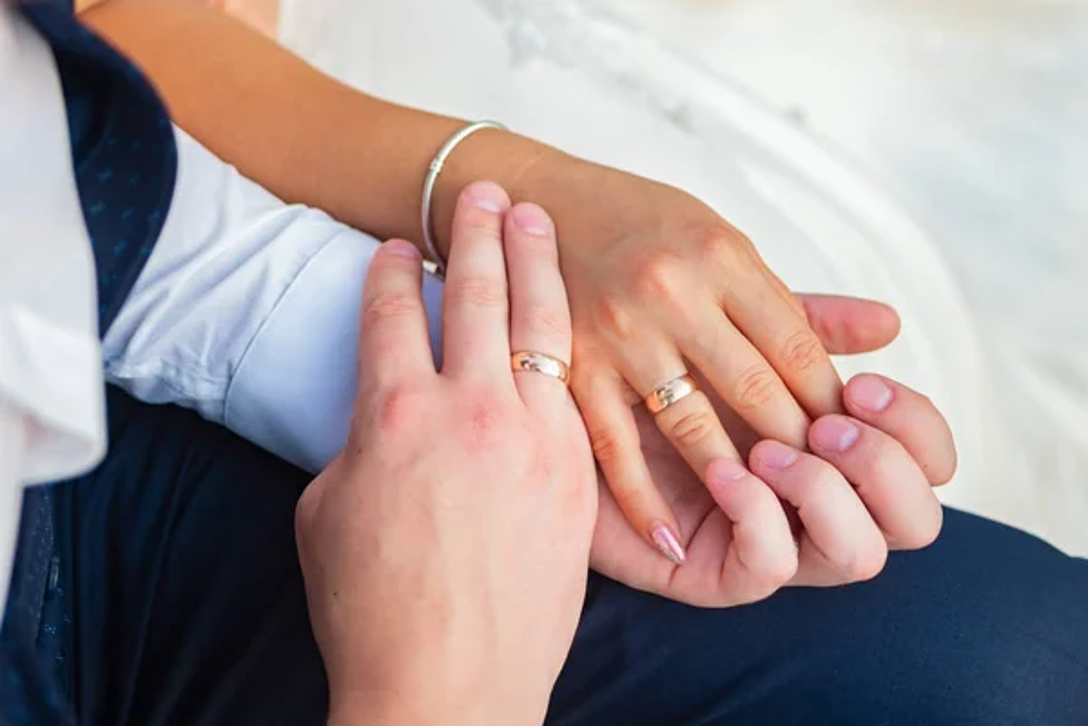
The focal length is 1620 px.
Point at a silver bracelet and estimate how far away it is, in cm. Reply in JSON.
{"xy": [432, 189], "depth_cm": 57.0}
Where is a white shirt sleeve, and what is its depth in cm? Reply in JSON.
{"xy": [249, 313], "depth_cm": 52.5}
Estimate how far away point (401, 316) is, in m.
0.51
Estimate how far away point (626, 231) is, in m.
0.54
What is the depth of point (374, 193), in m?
0.58
